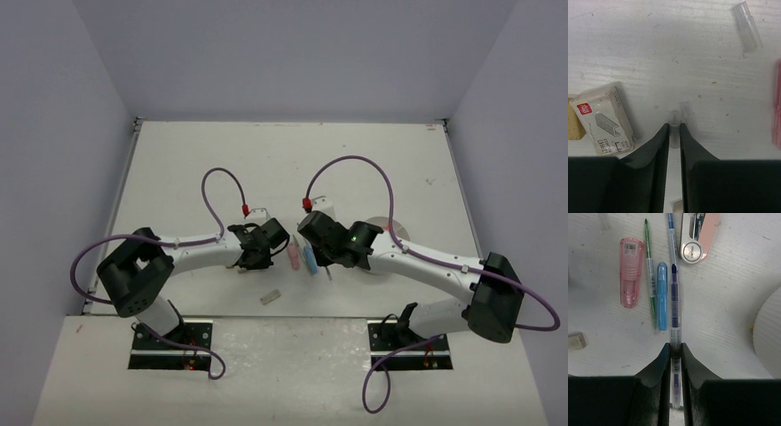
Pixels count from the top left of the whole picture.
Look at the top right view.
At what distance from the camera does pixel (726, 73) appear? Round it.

about 13 centimeters

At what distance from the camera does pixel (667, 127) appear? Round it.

about 14 centimeters

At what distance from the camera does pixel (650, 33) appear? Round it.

about 12 centimeters

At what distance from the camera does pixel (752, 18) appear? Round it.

about 12 centimeters

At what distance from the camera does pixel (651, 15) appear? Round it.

about 12 centimeters

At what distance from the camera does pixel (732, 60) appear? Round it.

about 13 centimeters

